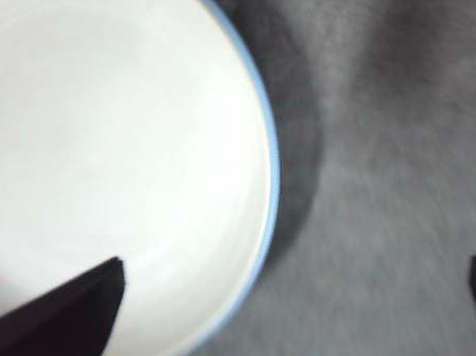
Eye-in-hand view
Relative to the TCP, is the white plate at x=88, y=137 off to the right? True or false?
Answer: False.
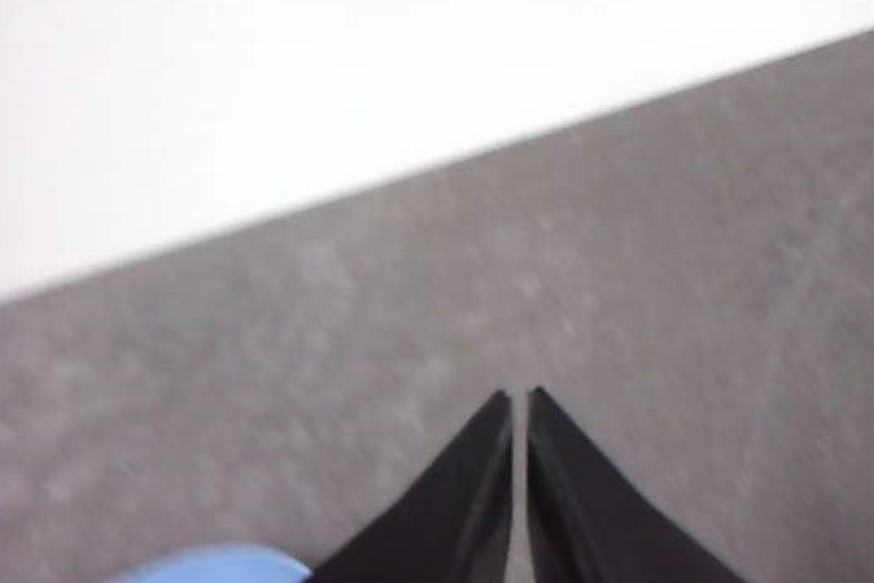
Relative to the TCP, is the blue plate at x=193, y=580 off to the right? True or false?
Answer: False.
